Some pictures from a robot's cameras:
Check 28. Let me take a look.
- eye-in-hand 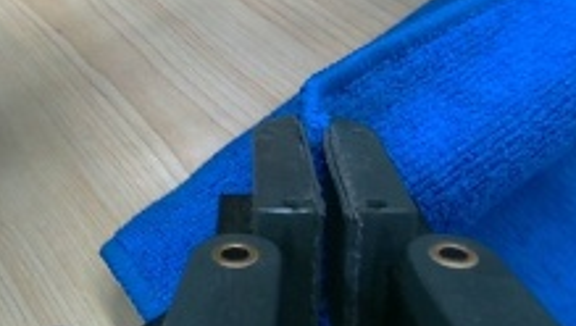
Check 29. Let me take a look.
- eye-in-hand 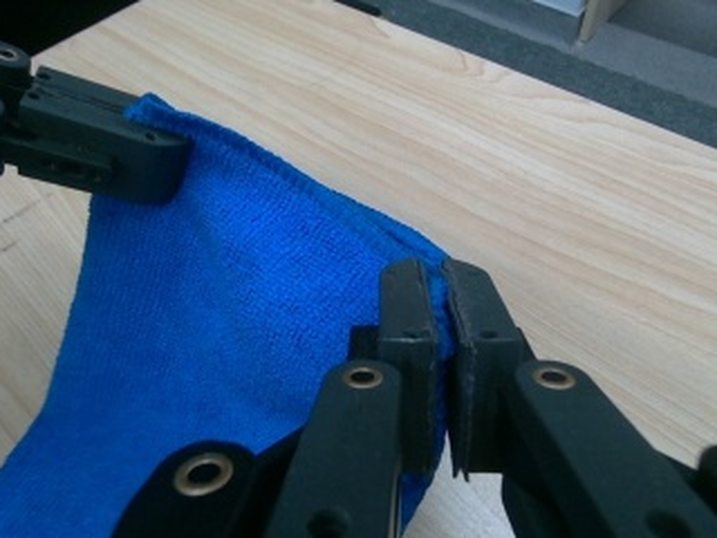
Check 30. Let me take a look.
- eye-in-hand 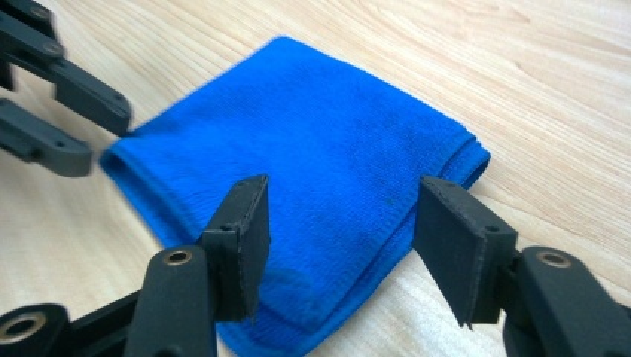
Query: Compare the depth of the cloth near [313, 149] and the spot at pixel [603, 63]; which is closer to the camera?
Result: The cloth near [313, 149]
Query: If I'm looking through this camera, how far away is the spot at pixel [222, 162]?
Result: Approximately 166mm
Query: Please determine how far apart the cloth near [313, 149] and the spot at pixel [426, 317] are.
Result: Approximately 95mm
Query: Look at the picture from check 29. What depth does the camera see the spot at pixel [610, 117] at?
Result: Approximately 294mm
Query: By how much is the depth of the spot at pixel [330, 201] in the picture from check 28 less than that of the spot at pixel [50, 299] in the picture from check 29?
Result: 170mm
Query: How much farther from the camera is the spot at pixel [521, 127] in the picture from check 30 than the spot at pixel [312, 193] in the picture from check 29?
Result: 52mm
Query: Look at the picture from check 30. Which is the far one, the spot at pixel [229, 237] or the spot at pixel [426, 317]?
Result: The spot at pixel [426, 317]
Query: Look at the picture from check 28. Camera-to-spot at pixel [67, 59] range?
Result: Approximately 232mm
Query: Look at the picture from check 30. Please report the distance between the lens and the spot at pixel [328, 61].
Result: Approximately 203mm
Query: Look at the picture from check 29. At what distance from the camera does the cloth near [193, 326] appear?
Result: Approximately 157mm
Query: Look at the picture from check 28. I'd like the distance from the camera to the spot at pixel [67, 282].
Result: Approximately 174mm
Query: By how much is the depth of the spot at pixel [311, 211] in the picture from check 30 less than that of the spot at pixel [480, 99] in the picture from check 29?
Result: 164mm
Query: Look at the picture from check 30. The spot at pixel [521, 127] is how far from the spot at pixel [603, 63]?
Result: Approximately 82mm
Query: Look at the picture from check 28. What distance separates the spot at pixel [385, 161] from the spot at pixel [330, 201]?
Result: Approximately 11mm
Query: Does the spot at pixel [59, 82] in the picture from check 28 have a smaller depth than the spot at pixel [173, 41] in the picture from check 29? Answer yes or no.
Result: Yes
